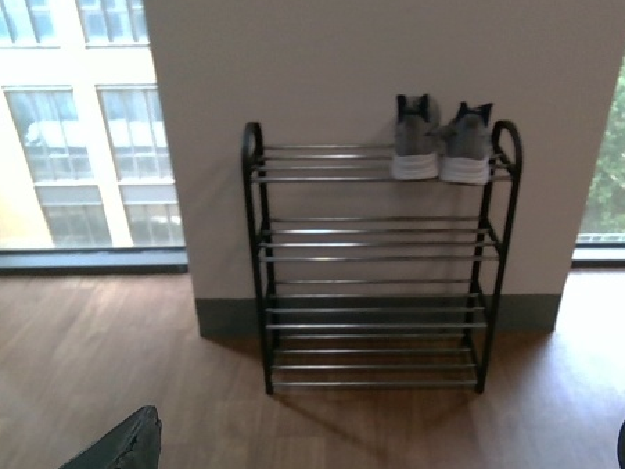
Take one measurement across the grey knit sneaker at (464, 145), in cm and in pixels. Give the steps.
True span ≈ 14.3 cm
Edge pixels: (462, 181), (467, 105)
Span in pixels = √((467 - 462)² + (181 - 105)²) = 76 px
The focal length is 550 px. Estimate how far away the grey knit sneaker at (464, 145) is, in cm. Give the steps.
Depth = focal length × true span / span in pixels = 550 × 14.3 / 76 = 103.5 cm
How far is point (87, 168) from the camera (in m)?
1.588
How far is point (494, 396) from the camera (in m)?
1.160
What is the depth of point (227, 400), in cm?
115.9
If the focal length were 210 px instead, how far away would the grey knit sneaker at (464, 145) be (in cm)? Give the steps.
Depth = focal length × true span / span in pixels = 210 × 14.3 / 76 = 39.5 cm
